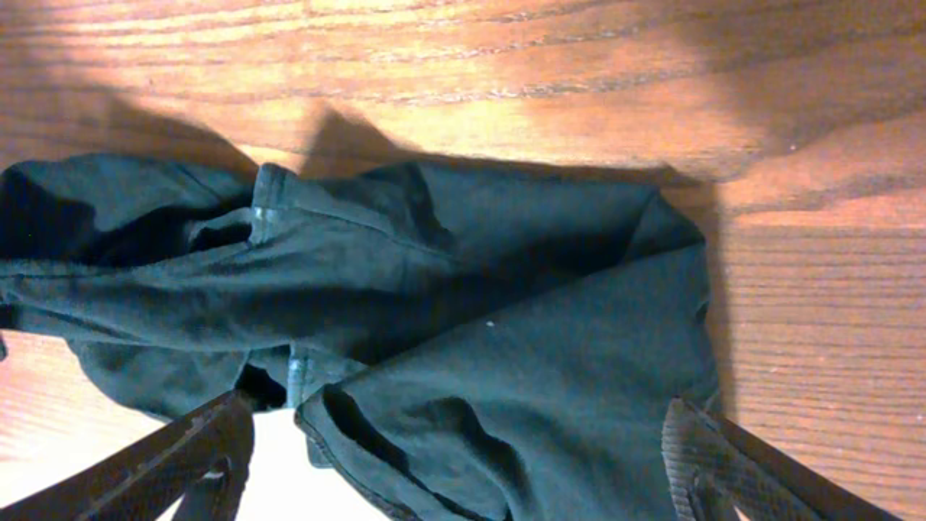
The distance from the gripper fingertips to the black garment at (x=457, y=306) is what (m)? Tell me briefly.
Distance is 0.092 m.
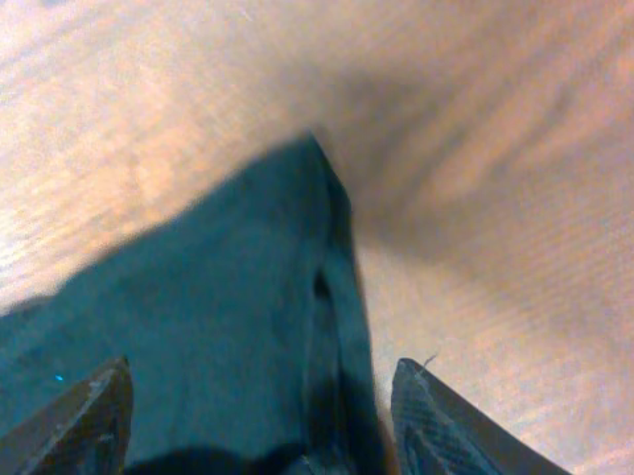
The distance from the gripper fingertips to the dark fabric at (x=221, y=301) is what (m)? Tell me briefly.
Distance is 0.136 m.
